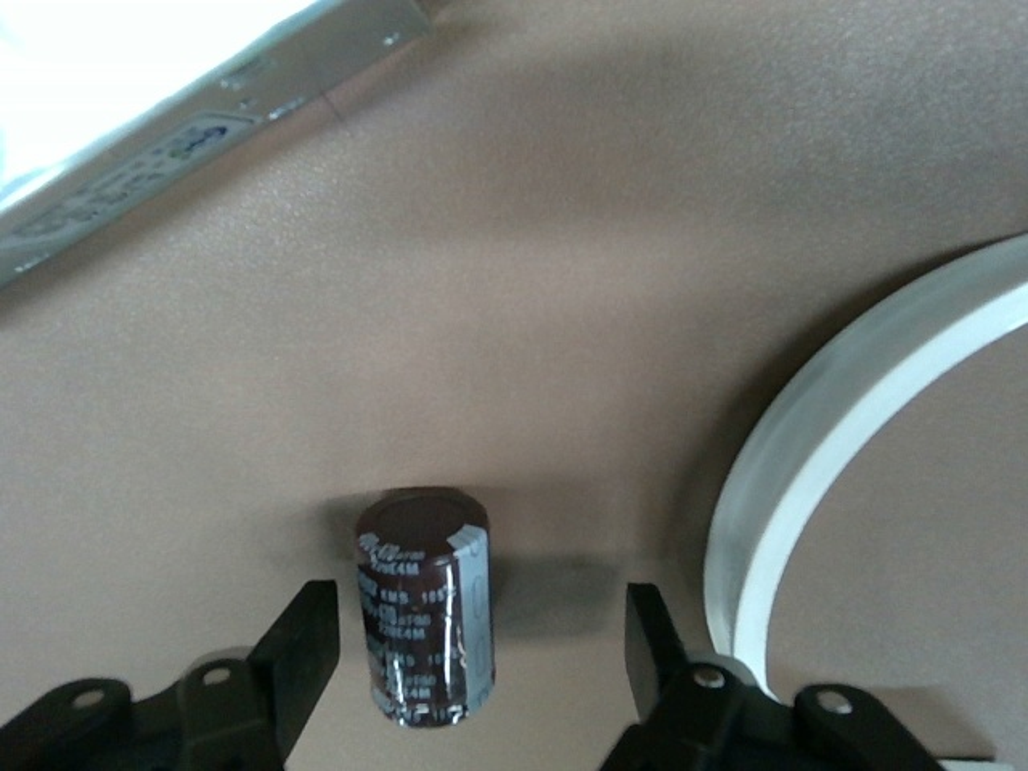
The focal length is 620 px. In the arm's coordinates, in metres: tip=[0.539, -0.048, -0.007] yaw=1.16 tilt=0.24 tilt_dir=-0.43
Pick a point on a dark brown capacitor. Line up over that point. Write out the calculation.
Dark brown capacitor: at (421, 604)
Spot straight below the gripper: (480, 627)
Error right in the picture: about -0.010 m
Error up in the picture: about 0.030 m
Picture right, in the arm's axes = (cos(yaw), sin(yaw)) = (cos(1.16), sin(1.16)) = (0.399, 0.917)
Picture up, in the arm's axes = (-sin(yaw), cos(yaw)) = (-0.917, 0.399)
Move = error right * picture right + error up * picture up = -0.010 * (0.399, 0.917) + 0.030 * (-0.917, 0.399) = (-0.032, 0.003) m
Goal = tip + move = (0.539, -0.048) + (-0.032, 0.003) = (0.507, -0.045) m
Length of the move = sqrt((-0.032)^2 + 0.003^2) = 0.032 m
Lined up to begin with (within 0.02 m)? 0.032 >= 0.02, so no
